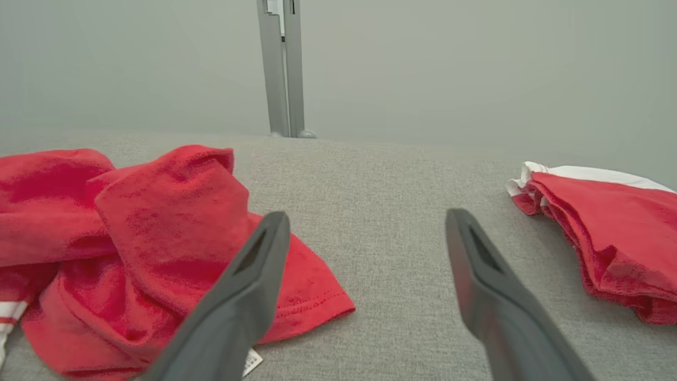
Input: 0.03 m — is the spot at pixel <199, 324> closer than that to the camera? True or false?
Output: false
Input: How long would a straight line from the spot at pixel <632, 54> to the spot at pixel <287, 4> be? [m]
Output: 0.638 m
Input: Tell me the distance from the viewpoint to the spot at pixel <476, 1>. [m]
Output: 0.679 m
Input: What distance is there between the spot at pixel <122, 198> and the spot at pixel <476, 1>? [m]
Output: 0.684 m
Input: Please tell me the depth of the spot at pixel <287, 4> as seen from the camera. [m]
Output: 0.716 m
Input: Calculate the distance from the spot at pixel <344, 212> to the spot at pixel <533, 242>. [m]
Output: 0.154 m
Input: Estimate the distance between the camera and the spot at pixel <344, 212>. [m]
Output: 0.336 m
